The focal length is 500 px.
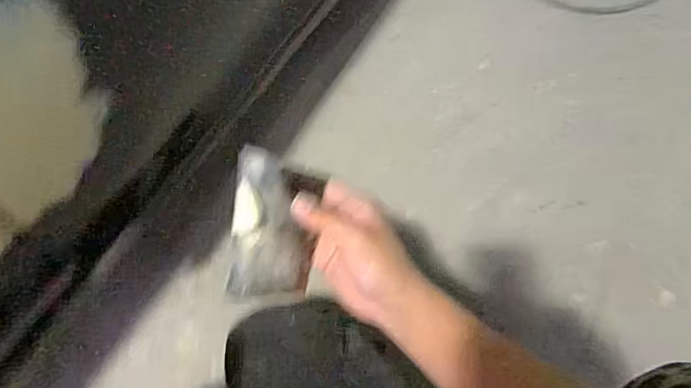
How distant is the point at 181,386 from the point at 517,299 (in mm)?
646

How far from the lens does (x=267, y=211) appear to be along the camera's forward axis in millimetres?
403

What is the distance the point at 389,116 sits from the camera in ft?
3.631

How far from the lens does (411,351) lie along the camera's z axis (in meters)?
0.423

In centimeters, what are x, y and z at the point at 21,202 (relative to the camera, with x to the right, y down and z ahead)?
(-29.4, 0.8, 45.1)

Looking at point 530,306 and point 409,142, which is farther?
point 409,142

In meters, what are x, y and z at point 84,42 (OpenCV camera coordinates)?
(-0.229, -0.133, 0.435)

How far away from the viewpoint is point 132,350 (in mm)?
862

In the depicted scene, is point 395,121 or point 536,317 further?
point 395,121

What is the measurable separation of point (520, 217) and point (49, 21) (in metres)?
0.844

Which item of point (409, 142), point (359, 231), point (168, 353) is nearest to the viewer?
point (359, 231)

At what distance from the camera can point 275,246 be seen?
1.384ft

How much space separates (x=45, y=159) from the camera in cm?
45.2

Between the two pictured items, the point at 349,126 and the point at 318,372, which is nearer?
the point at 318,372

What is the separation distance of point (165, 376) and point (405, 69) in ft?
2.570

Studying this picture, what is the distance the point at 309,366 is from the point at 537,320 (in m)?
0.534

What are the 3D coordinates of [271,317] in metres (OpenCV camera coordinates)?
(-0.097, 0.162, 0.652)

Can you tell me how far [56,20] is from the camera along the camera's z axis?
0.404m

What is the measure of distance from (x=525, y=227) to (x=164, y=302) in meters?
0.694

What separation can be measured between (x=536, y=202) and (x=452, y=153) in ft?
0.656

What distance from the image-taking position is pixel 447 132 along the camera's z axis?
1073 mm

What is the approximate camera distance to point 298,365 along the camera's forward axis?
2.015 feet

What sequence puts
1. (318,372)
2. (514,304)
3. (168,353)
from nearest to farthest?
(318,372)
(168,353)
(514,304)
